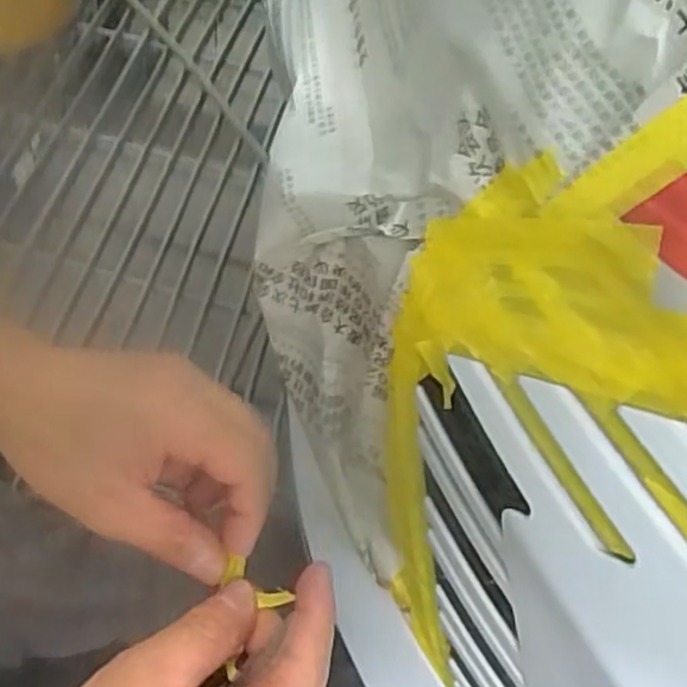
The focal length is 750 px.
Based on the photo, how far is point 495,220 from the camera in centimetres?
24.0

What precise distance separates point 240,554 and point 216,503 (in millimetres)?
36

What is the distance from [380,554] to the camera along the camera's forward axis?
39.8cm

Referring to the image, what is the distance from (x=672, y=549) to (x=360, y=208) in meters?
0.15

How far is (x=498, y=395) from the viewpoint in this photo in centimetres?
24.5

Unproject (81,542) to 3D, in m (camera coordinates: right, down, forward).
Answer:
(-0.177, 0.134, 0.486)

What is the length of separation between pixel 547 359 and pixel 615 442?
0.096ft

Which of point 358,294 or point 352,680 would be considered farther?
point 352,680

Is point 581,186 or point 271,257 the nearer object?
point 581,186

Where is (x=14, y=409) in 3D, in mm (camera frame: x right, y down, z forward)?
(-135, 27, 291)

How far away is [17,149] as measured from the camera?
1.11m

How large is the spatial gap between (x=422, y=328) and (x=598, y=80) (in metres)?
0.10

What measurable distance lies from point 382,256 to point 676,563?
5.33 inches

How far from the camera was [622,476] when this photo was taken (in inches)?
8.51

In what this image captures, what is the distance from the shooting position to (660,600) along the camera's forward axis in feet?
0.69

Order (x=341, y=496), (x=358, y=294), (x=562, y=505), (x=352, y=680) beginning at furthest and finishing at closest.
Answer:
(x=352, y=680) > (x=341, y=496) > (x=358, y=294) > (x=562, y=505)

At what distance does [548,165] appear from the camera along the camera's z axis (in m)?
0.21

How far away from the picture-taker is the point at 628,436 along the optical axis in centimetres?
21.4

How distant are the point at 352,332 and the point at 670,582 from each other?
0.16 meters

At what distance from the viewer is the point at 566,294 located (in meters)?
0.22

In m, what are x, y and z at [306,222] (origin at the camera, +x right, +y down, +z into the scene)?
(-0.016, -0.049, 0.303)

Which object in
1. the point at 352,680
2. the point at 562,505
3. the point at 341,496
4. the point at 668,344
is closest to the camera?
the point at 668,344

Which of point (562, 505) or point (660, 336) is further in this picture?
point (562, 505)
